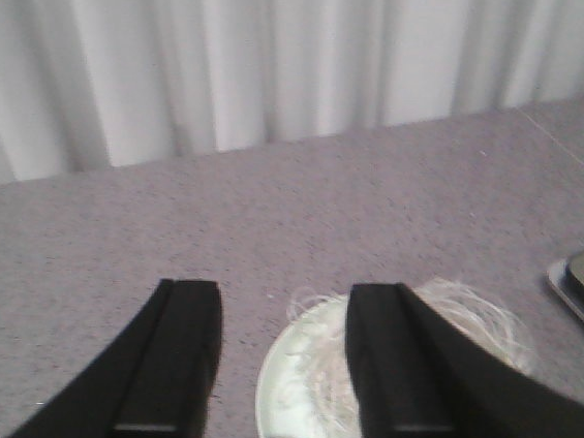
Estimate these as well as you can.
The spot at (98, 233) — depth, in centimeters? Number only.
54.3

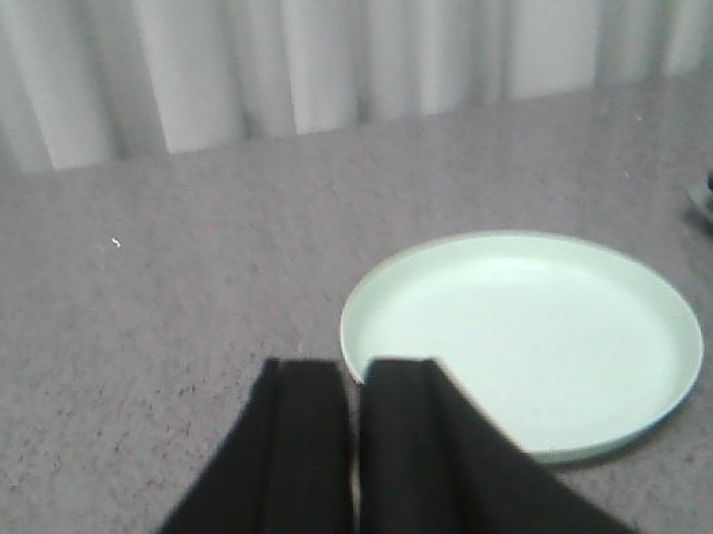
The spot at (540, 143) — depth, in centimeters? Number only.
59.7

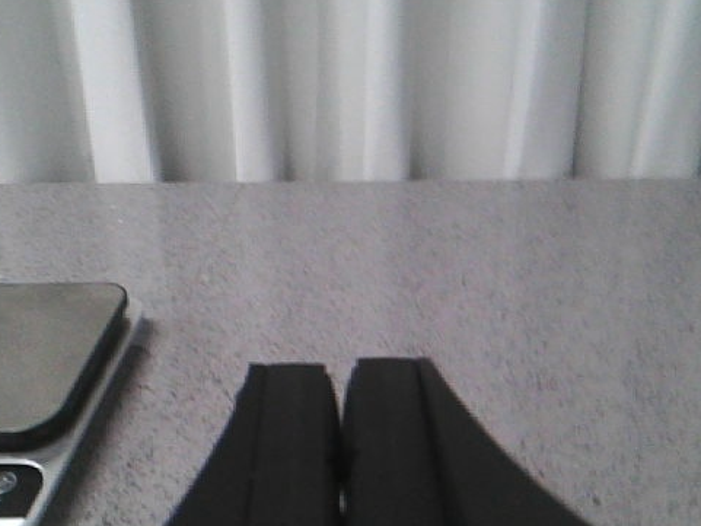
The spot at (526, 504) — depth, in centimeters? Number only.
7.6

